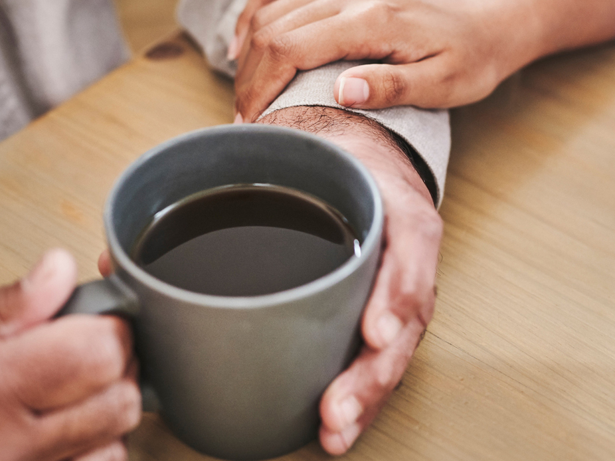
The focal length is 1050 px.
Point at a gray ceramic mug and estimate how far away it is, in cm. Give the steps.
Pixel: (239, 338)
Edge pixels: (236, 458), (244, 126)
Size in the image = √((244 - 236)² + (458 - 126)²) = 332 px
Physical size ≈ 10.6 cm
Depth = focal length × physical size / size in the image = 1050 × 10.6 / 332 = 33.5 cm
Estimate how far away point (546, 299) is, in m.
0.418
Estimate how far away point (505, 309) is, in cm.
41.5
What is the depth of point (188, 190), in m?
0.361
